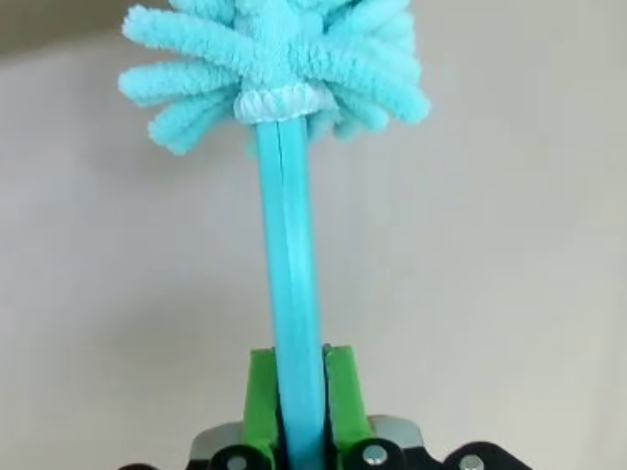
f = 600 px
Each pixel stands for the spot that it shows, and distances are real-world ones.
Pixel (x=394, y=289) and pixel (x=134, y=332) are 6.1 inches apart.
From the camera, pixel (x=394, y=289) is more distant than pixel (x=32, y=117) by 2.5 inches.
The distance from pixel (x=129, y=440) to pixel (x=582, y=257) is 12.8 inches.
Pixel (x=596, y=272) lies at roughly 16.1 inches from the camera.
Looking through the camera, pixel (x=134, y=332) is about 12.6 inches away.
